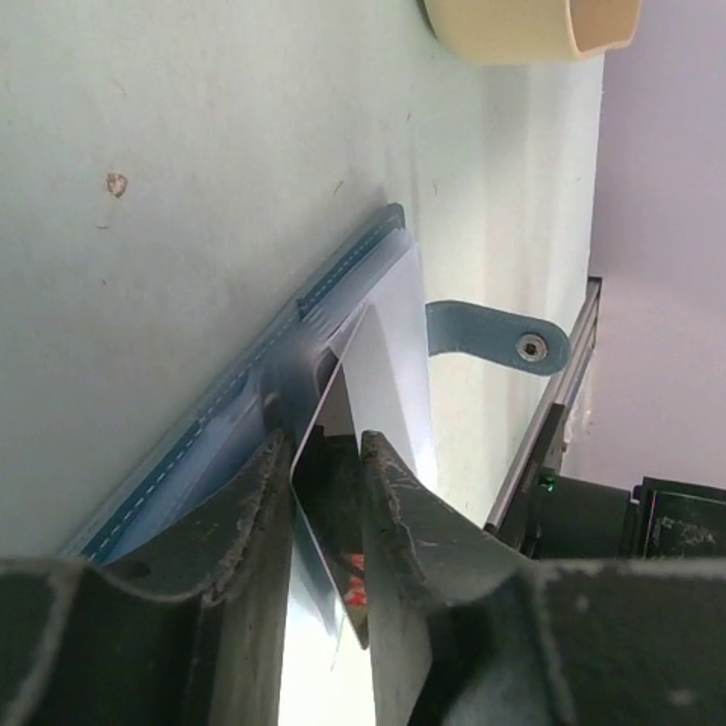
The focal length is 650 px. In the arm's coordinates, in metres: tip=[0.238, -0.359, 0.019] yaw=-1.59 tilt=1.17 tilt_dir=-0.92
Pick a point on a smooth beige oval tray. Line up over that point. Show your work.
Smooth beige oval tray: at (499, 31)
Spot straight below the gripper: (324, 442)
Offset right in the image ≈ 0.076 m
Offset up in the image ≈ 0.098 m
Image right, in the arm's axes = (cos(yaw), sin(yaw)) = (cos(-1.59), sin(-1.59)) = (-0.019, -1.000)
Image up, in the arm's axes = (-sin(yaw), cos(yaw)) = (1.000, -0.019)
Move = offset right × image right + offset up × image up = 0.076 × (-0.019, -1.000) + 0.098 × (1.000, -0.019) = (0.097, -0.078) m
New position = tip + move = (0.238, -0.359) + (0.097, -0.078) = (0.335, -0.437) m
Distance to move = √(0.097² + (-0.078)²) = 0.124 m
Lined up before moving (within 0.02 m)? 0.124 ≥ 0.02, so no
